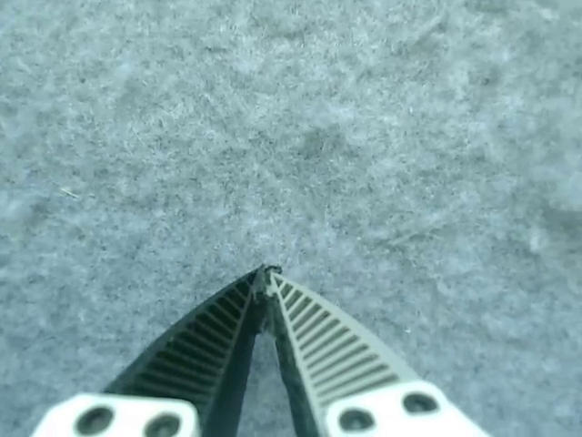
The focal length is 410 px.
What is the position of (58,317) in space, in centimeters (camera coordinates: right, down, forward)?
(-7.6, 3.2, 13.5)

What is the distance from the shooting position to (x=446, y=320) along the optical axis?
13.8cm

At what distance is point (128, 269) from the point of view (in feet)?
0.449

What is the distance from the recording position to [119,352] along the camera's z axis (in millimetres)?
134

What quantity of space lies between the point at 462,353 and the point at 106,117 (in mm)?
145

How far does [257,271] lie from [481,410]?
3.41 inches

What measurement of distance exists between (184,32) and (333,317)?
11.1cm

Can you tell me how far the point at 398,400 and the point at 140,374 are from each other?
0.051 meters

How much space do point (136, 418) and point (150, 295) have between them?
0.233ft

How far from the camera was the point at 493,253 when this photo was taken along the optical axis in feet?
0.460

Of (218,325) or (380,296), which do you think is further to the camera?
(380,296)

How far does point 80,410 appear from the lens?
7.0cm

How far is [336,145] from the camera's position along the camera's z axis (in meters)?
0.143

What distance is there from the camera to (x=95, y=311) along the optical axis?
0.135 metres

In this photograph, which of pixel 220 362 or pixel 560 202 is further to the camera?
pixel 560 202

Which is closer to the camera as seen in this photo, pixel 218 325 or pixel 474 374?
pixel 218 325

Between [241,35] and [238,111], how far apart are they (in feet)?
0.092

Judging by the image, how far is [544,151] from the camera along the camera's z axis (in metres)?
0.144

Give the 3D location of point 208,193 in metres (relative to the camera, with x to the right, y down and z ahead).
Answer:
(-0.028, -0.009, 0.140)

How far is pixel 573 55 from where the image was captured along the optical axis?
148mm

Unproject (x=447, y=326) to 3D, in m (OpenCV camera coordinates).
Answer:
(0.053, 0.036, 0.138)
